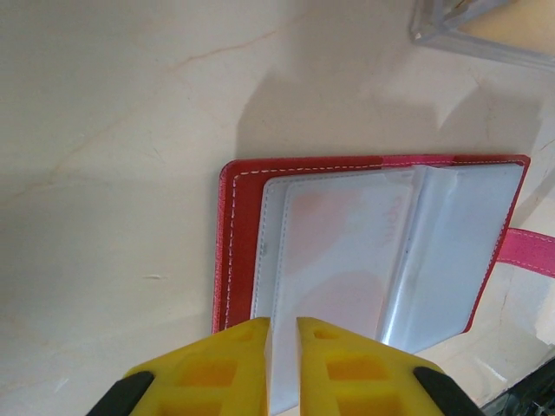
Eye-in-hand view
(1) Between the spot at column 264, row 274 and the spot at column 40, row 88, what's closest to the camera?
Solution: the spot at column 40, row 88
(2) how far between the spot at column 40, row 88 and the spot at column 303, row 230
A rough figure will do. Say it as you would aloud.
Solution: seven centimetres
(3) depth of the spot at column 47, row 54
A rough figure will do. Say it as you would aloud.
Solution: seven centimetres
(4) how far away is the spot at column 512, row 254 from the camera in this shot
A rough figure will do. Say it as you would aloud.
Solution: nineteen centimetres
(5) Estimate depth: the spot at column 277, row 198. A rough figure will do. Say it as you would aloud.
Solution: ten centimetres
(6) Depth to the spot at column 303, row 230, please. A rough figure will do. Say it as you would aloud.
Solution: eleven centimetres
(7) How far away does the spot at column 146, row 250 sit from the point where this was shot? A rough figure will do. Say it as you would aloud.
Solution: nine centimetres
